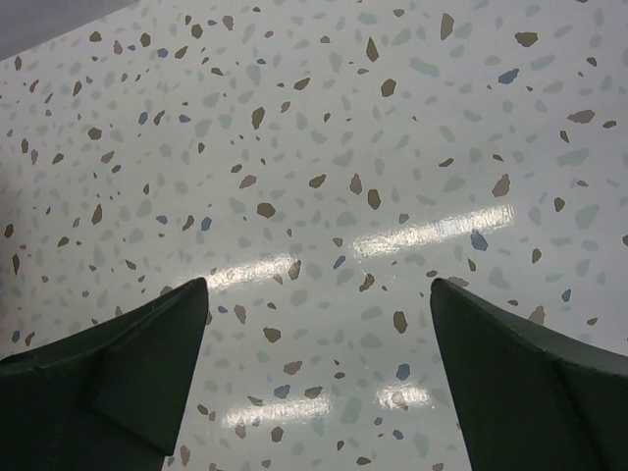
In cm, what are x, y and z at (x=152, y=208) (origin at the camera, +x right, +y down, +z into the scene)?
(-19.4, -3.8, 44.0)

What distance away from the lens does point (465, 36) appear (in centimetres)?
36.8

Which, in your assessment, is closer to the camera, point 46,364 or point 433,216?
point 46,364

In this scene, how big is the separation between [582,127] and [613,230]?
3.68 inches

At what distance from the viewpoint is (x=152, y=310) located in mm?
108

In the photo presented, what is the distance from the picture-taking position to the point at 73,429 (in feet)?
0.228

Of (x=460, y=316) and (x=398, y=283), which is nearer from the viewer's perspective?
(x=460, y=316)

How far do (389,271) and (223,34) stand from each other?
325 mm

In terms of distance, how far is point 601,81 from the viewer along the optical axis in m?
0.334

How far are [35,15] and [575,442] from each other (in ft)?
2.269

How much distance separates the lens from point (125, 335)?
90 mm

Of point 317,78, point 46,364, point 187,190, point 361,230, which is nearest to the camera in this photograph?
point 46,364

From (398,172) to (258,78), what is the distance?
18.8 centimetres

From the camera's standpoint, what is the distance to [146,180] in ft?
1.463

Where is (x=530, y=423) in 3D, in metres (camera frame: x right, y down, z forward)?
(0.043, 0.038, 0.079)

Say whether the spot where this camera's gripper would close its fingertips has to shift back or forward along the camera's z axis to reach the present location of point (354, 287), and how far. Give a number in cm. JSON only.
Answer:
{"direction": "forward", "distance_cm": 22.4}

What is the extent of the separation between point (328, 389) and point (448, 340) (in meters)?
0.267

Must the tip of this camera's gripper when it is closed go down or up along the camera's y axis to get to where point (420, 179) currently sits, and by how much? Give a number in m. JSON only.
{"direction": "up", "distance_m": 0.077}

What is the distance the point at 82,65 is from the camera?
48.7 cm

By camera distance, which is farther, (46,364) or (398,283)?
(398,283)

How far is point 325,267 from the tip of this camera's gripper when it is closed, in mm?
233

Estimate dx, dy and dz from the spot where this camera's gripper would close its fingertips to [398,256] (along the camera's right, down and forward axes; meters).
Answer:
(0.074, -0.004, 0.216)

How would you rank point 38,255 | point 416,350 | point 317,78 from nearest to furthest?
1. point 416,350
2. point 317,78
3. point 38,255

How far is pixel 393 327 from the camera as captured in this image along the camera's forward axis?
36.1 cm

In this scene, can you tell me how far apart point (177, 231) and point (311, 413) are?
241 millimetres

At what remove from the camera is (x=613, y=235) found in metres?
0.322

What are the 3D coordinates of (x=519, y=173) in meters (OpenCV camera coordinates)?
(0.178, -0.062, 0.345)
